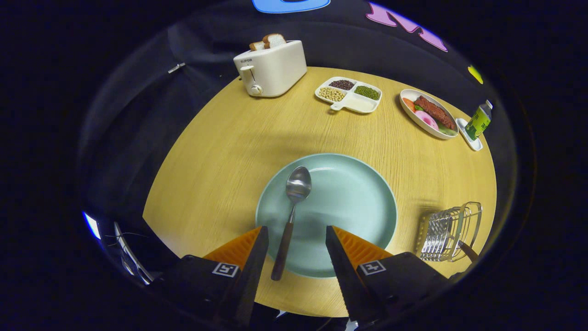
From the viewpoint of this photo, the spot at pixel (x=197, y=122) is 0.37 metres away.
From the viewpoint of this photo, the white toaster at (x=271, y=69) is 0.27 metres away.
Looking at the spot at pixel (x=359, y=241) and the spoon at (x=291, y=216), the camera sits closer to the spot at pixel (x=359, y=241).
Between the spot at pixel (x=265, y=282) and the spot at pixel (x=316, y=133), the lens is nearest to the spot at pixel (x=265, y=282).
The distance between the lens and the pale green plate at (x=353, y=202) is 0.21 metres.
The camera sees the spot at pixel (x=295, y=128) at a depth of 0.30 metres.
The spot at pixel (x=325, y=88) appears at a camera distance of 0.34 metres.
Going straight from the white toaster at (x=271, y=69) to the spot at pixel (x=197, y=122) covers 0.29 metres.
